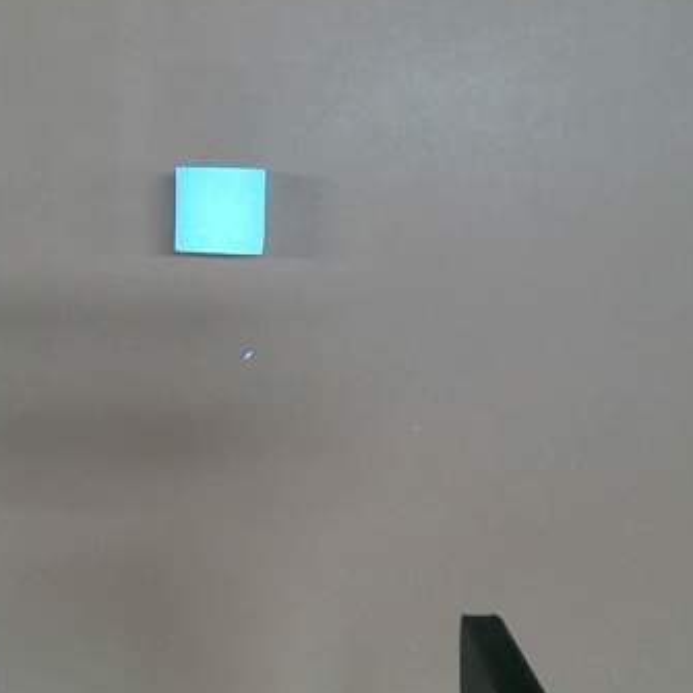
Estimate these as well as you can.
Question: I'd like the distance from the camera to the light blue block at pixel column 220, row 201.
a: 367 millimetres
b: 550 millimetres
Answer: b

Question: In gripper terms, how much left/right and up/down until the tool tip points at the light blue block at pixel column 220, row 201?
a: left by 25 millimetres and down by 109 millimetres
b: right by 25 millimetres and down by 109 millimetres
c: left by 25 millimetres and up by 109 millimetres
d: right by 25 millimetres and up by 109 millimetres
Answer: c

